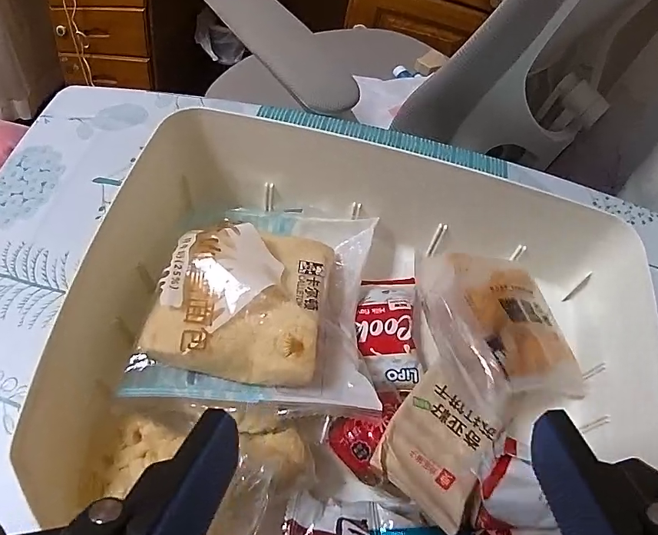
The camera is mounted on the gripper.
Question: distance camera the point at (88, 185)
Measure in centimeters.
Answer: Somewhere near 34.5 cm.

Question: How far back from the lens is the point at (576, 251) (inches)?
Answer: Maybe 12.0 in.

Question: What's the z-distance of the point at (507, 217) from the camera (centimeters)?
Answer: Somewhere near 29.7 cm.

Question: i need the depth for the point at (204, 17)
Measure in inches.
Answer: Depth: 49.6 in.

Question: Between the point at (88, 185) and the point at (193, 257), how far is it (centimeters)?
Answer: It comes to 16.0 cm.

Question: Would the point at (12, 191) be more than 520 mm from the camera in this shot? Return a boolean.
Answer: false

